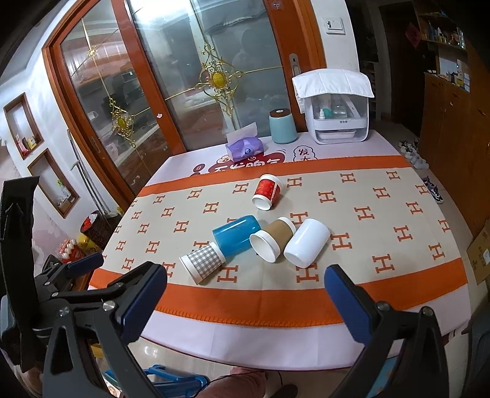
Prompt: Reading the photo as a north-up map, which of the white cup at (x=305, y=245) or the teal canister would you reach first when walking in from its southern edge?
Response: The white cup.

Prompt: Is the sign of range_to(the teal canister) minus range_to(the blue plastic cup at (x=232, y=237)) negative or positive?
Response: Positive.

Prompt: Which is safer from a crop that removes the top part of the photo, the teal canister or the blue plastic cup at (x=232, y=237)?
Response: The blue plastic cup.

